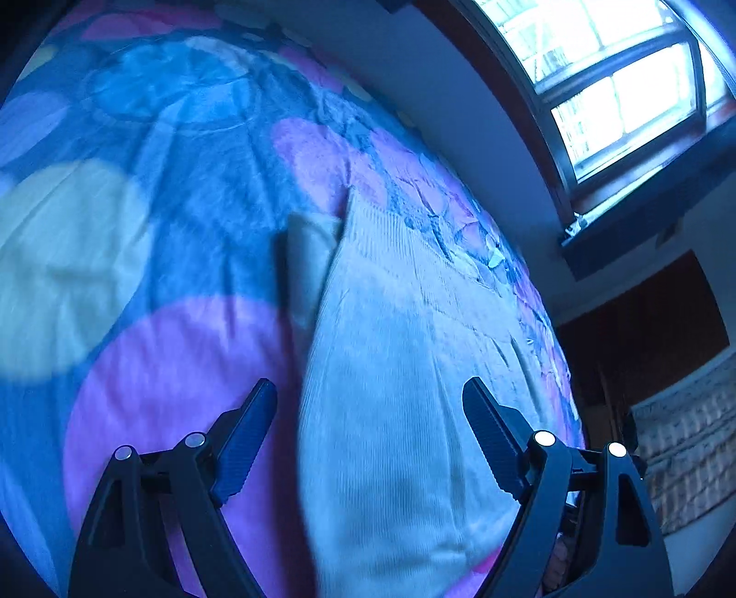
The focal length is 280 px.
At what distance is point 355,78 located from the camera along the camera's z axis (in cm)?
40.9

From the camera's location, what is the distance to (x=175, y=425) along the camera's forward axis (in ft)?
0.236

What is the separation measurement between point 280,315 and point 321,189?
0.369 feet

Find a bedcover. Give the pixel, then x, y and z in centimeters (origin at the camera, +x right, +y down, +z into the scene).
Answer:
(183, 368), at (-6.6, 2.1, 8.3)

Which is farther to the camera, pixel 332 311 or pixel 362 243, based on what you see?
pixel 362 243

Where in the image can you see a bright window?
(620, 92)

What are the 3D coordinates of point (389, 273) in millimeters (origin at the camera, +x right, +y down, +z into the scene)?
(13, -24, 190)

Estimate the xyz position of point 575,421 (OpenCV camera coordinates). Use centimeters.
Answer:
(60.7, 33.2, 62.0)

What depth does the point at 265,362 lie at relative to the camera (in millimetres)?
111

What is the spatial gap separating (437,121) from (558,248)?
0.925 meters

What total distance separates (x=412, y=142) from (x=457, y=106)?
215 millimetres

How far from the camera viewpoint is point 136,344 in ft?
0.237

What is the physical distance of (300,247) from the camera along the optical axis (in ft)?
0.461

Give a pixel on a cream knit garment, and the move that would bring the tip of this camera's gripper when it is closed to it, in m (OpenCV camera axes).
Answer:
[405, 345], offset (0.022, -0.013, 0.036)

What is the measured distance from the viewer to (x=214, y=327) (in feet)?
0.327

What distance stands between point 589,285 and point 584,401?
2.947 ft

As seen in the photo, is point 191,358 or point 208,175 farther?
point 208,175

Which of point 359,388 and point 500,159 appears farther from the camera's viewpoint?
point 500,159

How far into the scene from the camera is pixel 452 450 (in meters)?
0.151

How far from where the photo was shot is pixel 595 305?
5.932 feet
